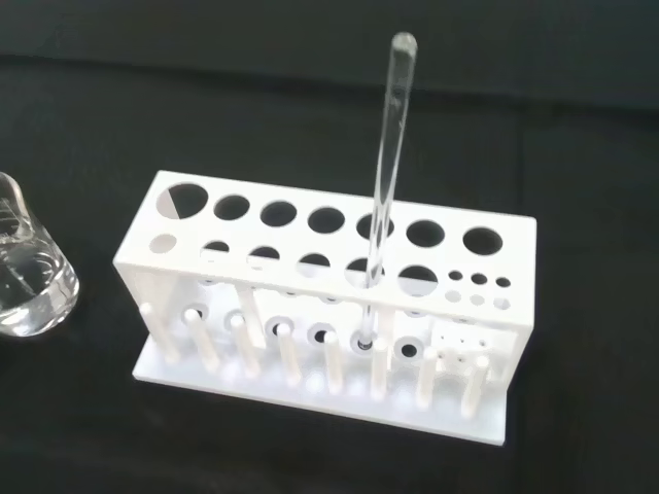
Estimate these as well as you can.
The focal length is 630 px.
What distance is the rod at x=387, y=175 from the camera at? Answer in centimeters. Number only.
25.2
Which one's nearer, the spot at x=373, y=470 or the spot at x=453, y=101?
spot at x=373, y=470
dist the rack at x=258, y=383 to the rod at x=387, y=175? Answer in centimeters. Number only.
19.2
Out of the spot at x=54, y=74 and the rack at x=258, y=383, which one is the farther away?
spot at x=54, y=74
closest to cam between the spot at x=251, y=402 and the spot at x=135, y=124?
spot at x=251, y=402
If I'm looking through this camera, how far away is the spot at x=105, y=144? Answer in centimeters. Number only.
53.4
